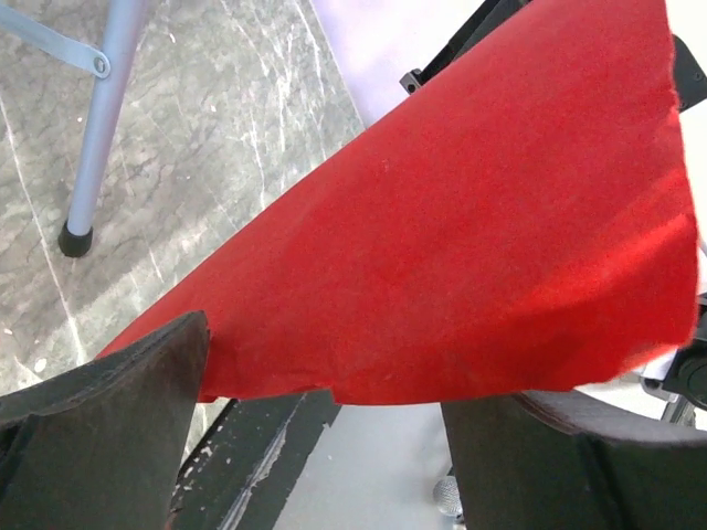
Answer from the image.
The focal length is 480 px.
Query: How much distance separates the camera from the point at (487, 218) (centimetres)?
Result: 10.1 cm
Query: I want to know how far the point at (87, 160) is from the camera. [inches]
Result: 9.7 in
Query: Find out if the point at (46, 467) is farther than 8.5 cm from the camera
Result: Nope
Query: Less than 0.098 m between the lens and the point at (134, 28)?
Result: Nope
